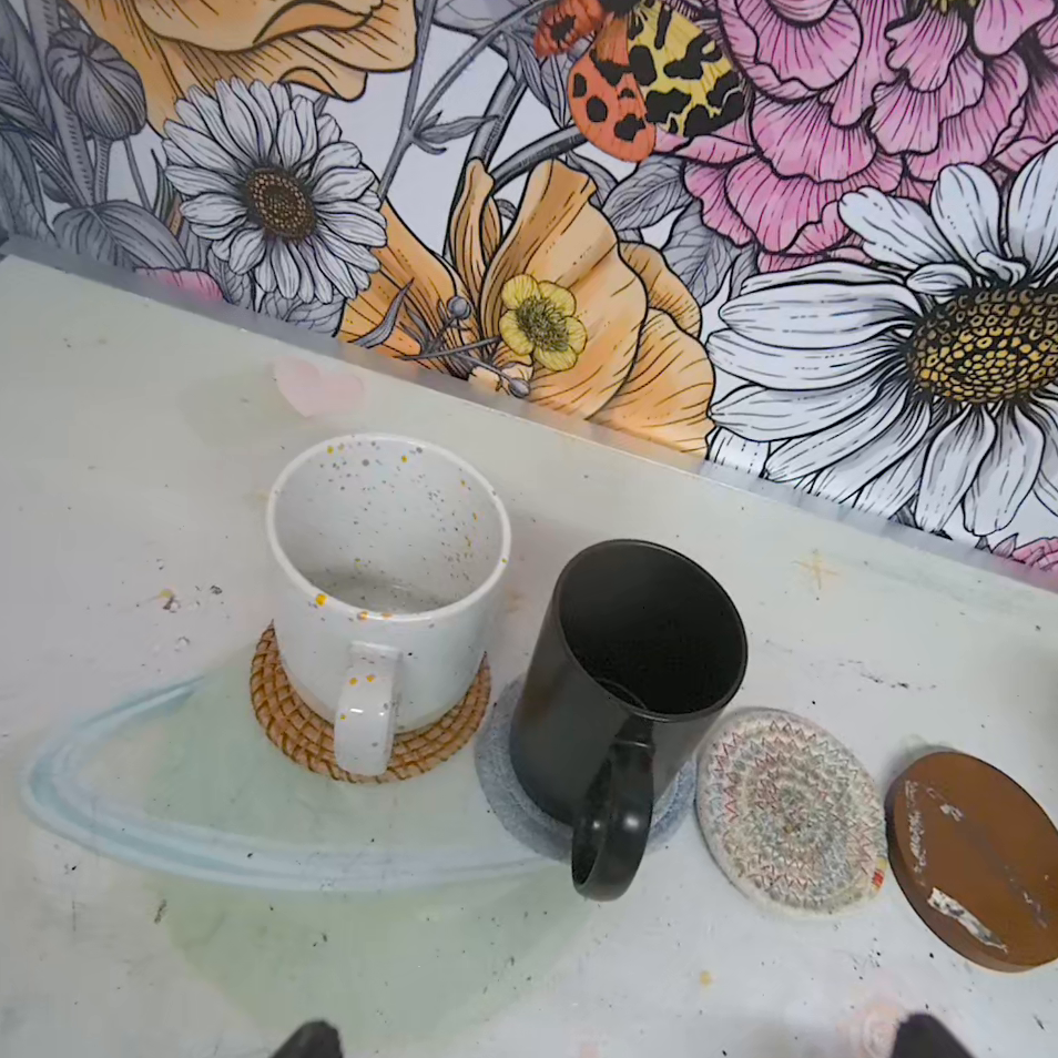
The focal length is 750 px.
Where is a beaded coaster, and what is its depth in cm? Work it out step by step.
Position in the image: (793, 819)
Edges: (790, 714), (790, 913)
Span in the image = 913 - 714 = 199 px
Physical span ≈ 10.2 cm
Distance = focal length * physical span / span in the image = 750 * 10.2 / 199 = 38.4 cm
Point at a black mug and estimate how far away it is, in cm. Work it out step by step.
Position in the image: (593, 744)
Edges: (547, 813), (689, 558)
Span in the image = sqrt((689 - 547)^2 + (813 - 558)^2) = 292 px
Physical span ≈ 12.1 cm
Distance = focal length * physical span / span in the image = 750 * 12.1 / 292 = 31.1 cm
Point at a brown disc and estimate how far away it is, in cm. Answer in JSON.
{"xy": [977, 855], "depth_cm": 39.0}
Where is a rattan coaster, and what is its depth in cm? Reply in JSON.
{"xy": [297, 731], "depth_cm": 32.6}
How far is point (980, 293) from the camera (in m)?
0.452
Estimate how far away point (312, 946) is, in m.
0.287
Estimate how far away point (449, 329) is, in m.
0.508
